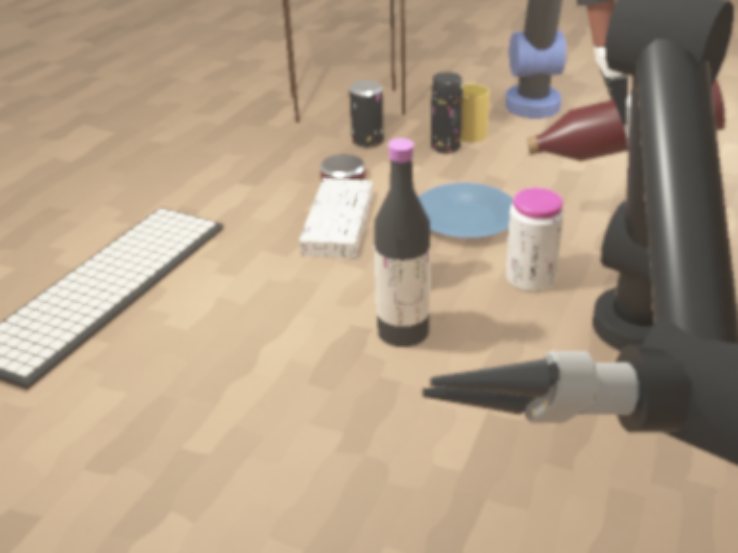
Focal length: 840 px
true distance the surface at (414, 356) to the surface at (439, 137): 0.6 m.
distance camera to the plate at (467, 210): 1.5 m.
depth diff the surface at (439, 137) - the surface at (600, 235): 0.2 m.
direct distance the surface at (600, 235)–the jar at (446, 112): 0.4 m.
the jar at (446, 112) depth from viewpoint: 1.6 m.
nearer item, the surface at (602, 143) vs the surface at (535, 371): The surface at (535, 371).
the surface at (414, 356) depth estimate: 1.2 m.
